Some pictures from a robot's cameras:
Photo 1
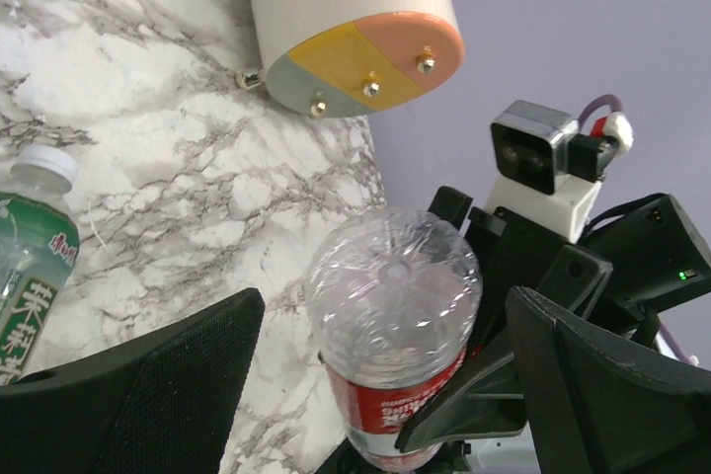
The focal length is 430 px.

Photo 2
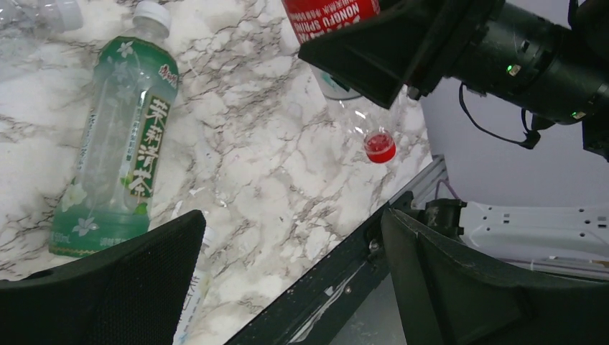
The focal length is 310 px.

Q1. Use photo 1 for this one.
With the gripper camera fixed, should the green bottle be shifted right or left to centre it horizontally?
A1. right

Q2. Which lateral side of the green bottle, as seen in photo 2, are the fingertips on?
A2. right

